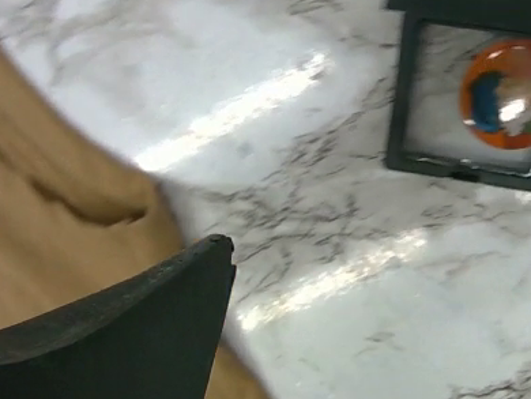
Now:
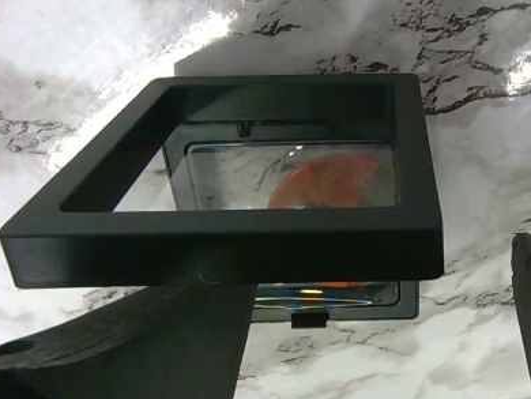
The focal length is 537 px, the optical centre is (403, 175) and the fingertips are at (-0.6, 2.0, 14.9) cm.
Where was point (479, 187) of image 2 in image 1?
out of view
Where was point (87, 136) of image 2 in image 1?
[346, 11]
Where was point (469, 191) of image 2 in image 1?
out of view
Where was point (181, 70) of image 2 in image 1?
out of view
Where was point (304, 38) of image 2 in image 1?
out of view
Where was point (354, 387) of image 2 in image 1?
[472, 262]
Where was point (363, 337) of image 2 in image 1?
[491, 214]
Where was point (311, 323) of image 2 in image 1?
[465, 179]
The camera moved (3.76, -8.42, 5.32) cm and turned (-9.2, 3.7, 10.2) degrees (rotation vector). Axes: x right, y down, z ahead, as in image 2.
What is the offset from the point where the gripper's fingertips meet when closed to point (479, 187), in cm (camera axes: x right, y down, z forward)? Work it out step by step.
Match in image 1: out of view, so can't triangulate
Depth: about 16.3 cm
Right of the camera = (x - centre x) * depth / focal length = (479 - 403) * 16.3 / 537 = 2.3 cm
Down from the camera = (y - centre y) * depth / focal length = (187 - 175) * 16.3 / 537 = 0.4 cm
Offset = (right, down, depth) - fingertips = (2.3, 0.4, 16.3) - (-0.6, 2.0, 14.9) = (2.9, -1.6, 1.4) cm
Would the fingertips close on that exact spot? no
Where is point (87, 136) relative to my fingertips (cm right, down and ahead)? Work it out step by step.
Match in image 1: (346, 11)
Lens distortion: small
Without the rotation = (346, 11) rotated by (9.2, -3.7, -10.2) degrees = (267, -74)
Shift in y = -74 - 136 = -210 px
Pixels from centre = -74 - 175 = -249 px
Depth = (focal length * move down - pixels from centre * move ahead) / shift = (537 * (-8.42) - (-249) * 5.32) / (-210) = (-4521.54 - (-1324.68)) / (-210) = -3196.86 / (-210) = 15.2 cm
Right of the camera: about -9.1 cm
Down from the camera: about -1.1 cm
Offset = (right, down, depth) - fingertips = (-9.1, -1.1, 15.2) - (-0.6, 2.0, 14.9) = (-8.5, -3.1, 0.3) cm
Would the fingertips close on that exact spot? no
